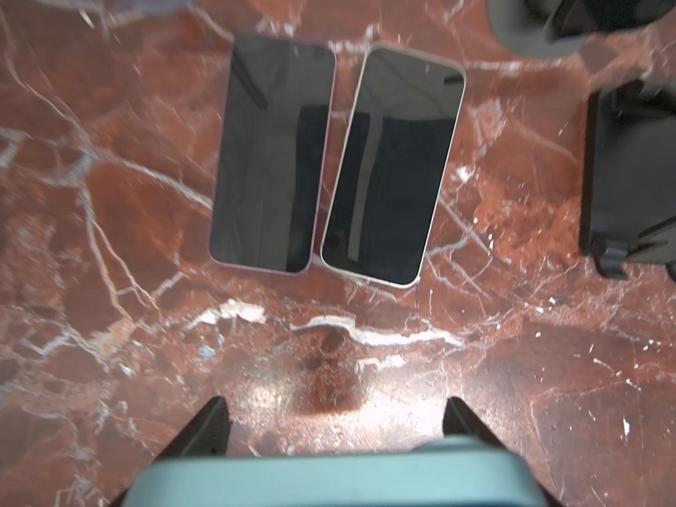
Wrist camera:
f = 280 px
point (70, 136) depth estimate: 196 mm
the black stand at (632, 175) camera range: 205 mm
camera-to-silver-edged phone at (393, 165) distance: 197 mm
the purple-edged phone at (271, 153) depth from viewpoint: 194 mm
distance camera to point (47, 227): 196 mm
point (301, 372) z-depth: 205 mm
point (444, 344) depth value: 208 mm
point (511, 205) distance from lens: 208 mm
